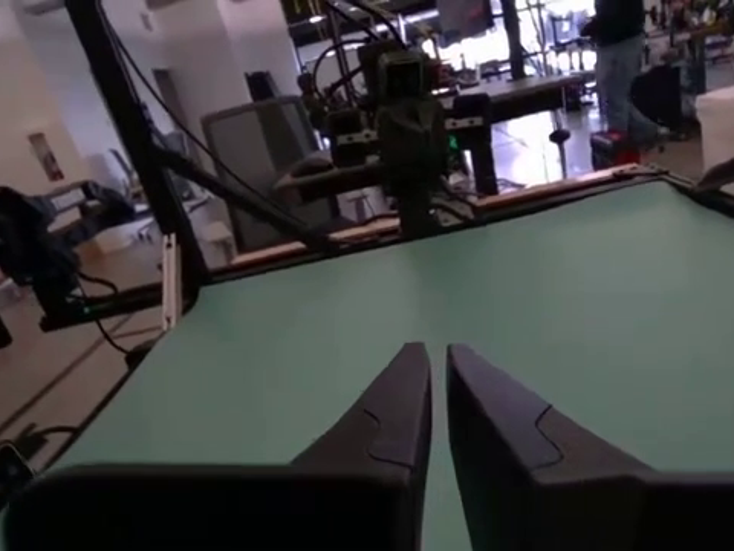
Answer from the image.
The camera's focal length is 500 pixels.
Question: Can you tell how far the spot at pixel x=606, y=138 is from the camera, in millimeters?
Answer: It's 3151 mm away.

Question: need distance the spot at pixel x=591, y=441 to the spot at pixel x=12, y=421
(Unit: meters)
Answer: Somewhere around 3.135 m.

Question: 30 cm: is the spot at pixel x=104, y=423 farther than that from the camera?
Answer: Yes

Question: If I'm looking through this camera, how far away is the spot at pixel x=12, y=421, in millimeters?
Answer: It's 2541 mm away.

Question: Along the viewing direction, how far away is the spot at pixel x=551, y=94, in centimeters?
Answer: The camera is 117.1 cm from the spot at pixel x=551, y=94.

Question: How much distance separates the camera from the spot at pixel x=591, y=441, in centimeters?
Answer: Roughly 6.3 cm from the viewpoint.

